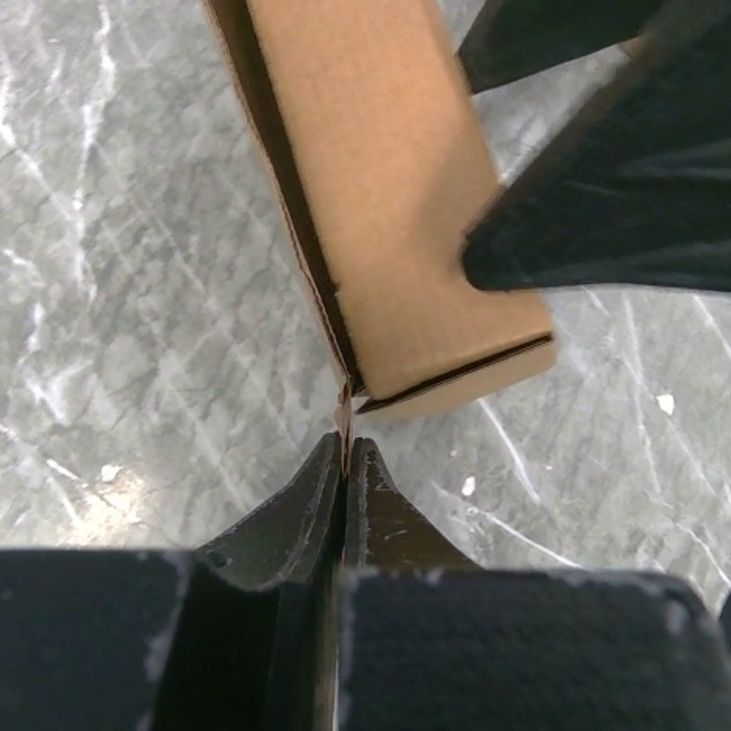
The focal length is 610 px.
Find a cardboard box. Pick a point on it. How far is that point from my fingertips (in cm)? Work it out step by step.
Where the fingertips would meet: at (351, 451), depth: about 14.9 cm
Cardboard box: at (352, 86), depth: about 15.7 cm
Forward = object depth - fingertip depth = 15.7 - 14.9 = 0.8 cm
Right of the fingertips: about 0.0 cm
Down from the fingertips: about -9.3 cm
Distance = sqrt(forward^2 + right^2 + down^2) = sqrt(0.8^2 + 0.0^2 + (-9.3)^2) = 9.3 cm
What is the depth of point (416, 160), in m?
0.152
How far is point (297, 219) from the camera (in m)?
0.161
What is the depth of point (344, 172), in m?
0.155
